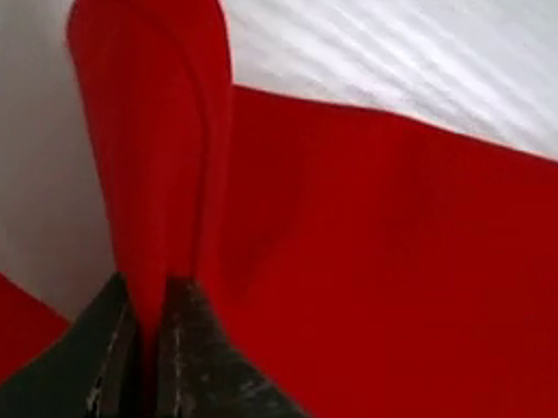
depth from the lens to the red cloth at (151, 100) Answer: 156 millimetres
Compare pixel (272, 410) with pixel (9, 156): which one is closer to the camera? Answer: pixel (272, 410)
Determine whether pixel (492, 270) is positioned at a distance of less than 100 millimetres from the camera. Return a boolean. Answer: false
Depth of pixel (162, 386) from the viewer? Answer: 93 millimetres
